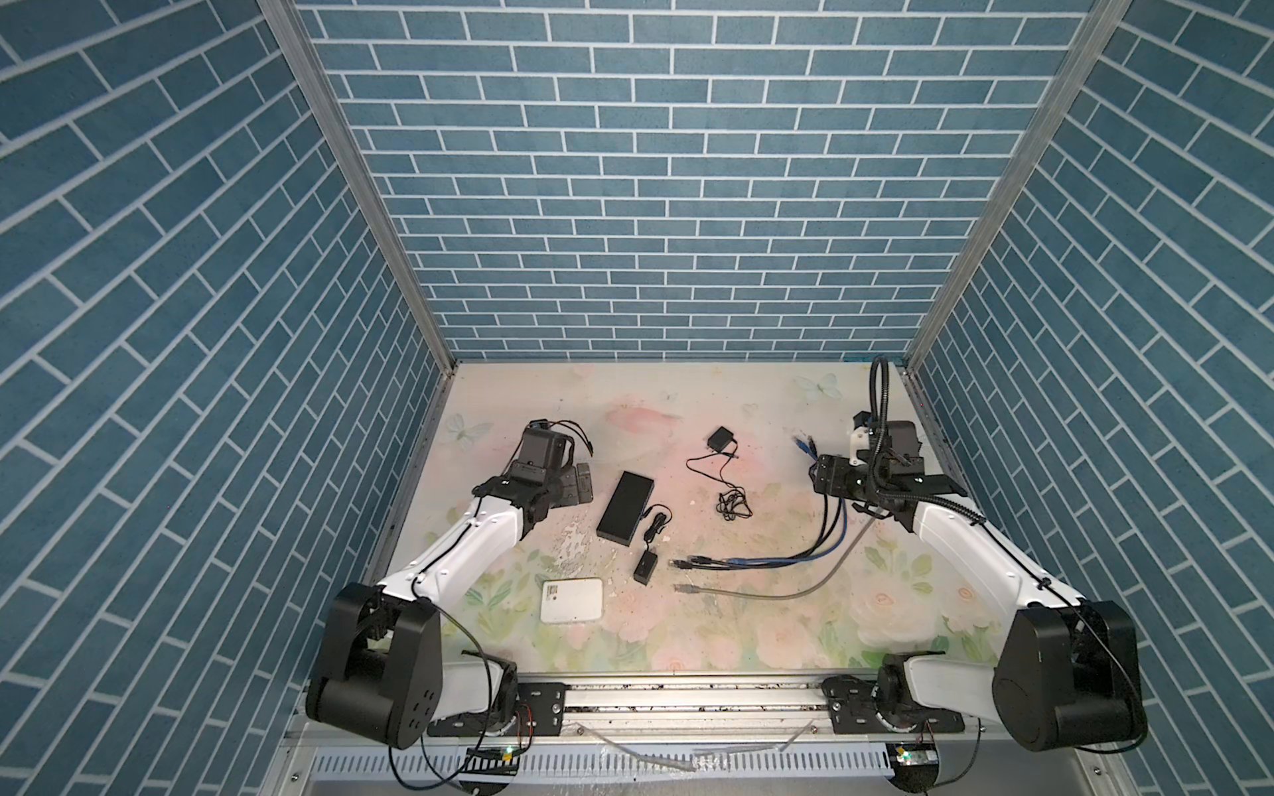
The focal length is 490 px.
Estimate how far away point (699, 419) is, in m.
1.136
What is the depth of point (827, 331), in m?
1.212
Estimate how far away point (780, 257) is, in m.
1.045
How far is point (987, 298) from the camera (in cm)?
100.7
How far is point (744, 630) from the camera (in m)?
0.833
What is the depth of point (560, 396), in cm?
117.4
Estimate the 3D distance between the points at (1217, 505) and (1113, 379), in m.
0.209
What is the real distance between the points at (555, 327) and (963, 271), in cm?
92.8
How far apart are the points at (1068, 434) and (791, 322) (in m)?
0.579
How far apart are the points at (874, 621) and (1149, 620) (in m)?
0.357
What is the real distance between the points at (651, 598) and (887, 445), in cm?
47.6
